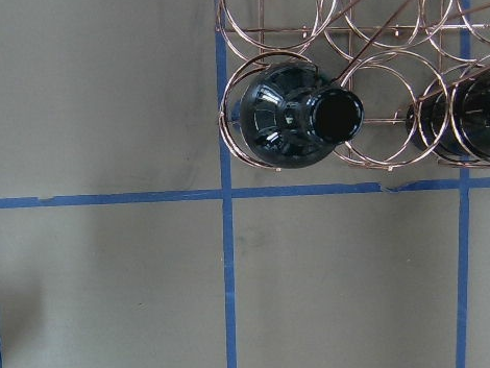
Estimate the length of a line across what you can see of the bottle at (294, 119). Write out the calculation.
True size: about 6.5 cm
Opposite edges: (265, 161), (325, 78)
Apparent size = sqrt((325 - 265)^2 + (161 - 78)^2) = 102 px
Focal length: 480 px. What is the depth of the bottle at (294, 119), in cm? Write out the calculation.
Depth = focal length * true size / apparent size = 480 * 6.5 / 102 = 30.6 cm
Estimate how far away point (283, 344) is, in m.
0.499
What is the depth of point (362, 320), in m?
0.495
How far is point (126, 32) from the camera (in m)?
0.467
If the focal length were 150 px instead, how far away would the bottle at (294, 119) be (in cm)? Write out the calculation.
Depth = focal length * true size / apparent size = 150 * 6.5 / 102 = 9.6 cm
